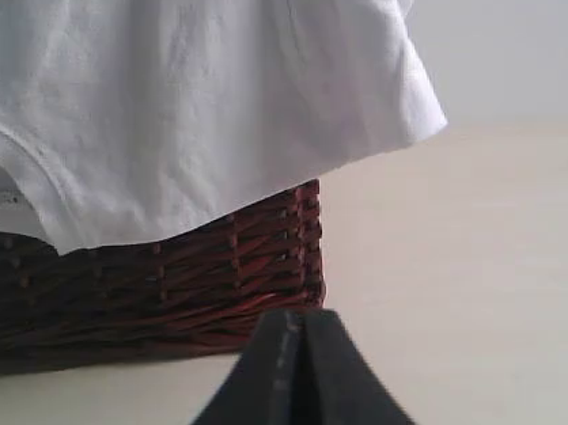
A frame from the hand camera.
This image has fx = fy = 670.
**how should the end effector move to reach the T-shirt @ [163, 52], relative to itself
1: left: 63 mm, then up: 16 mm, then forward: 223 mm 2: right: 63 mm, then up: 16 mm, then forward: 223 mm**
1

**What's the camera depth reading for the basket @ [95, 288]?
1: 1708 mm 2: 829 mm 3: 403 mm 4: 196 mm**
3

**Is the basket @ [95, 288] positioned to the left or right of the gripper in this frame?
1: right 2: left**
2

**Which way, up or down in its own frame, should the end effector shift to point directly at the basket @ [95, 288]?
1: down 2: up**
1

